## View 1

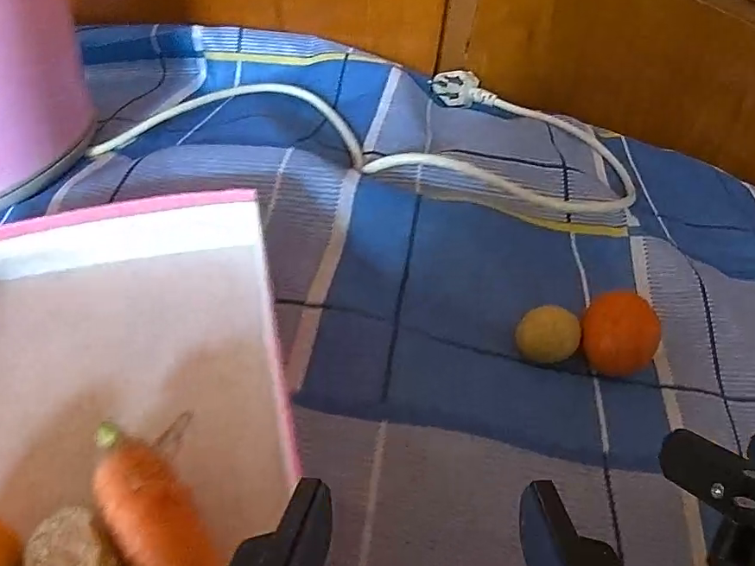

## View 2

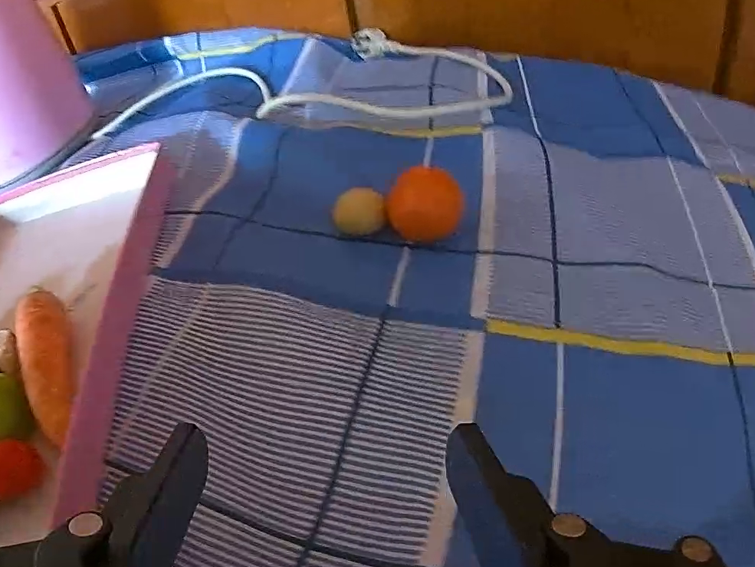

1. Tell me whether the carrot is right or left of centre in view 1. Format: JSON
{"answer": "left"}
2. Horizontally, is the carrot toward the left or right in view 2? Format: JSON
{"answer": "left"}
